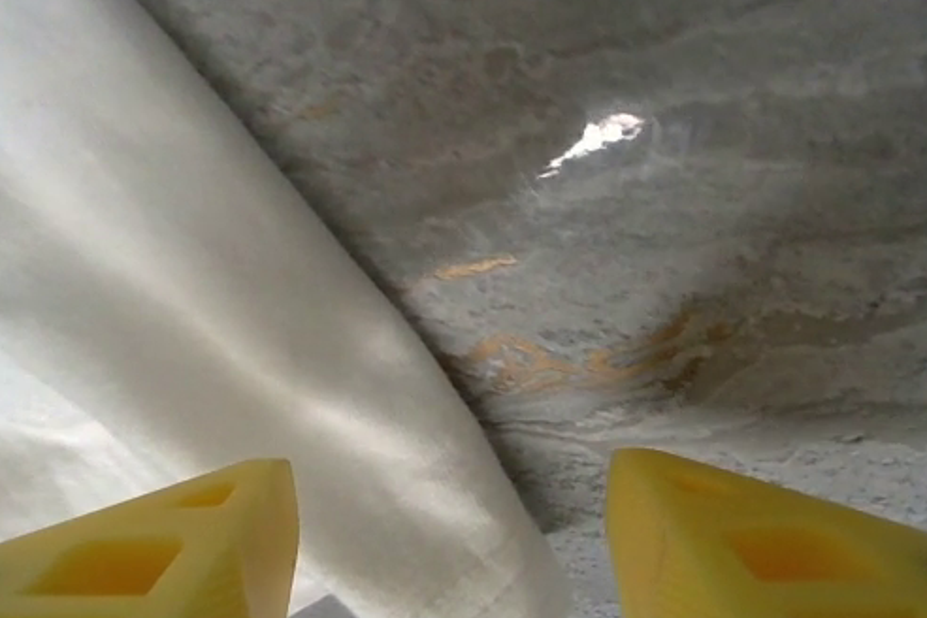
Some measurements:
My fingers vs the cloth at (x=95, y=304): how far apart, left to right, in meters? A rough figure will do. Use signs: + is left. Answer: 0.05
Tell me how much farther the gripper must advance to line up with the cloth. Report lengths in meters. A rough figure will do. Answer: 0.02
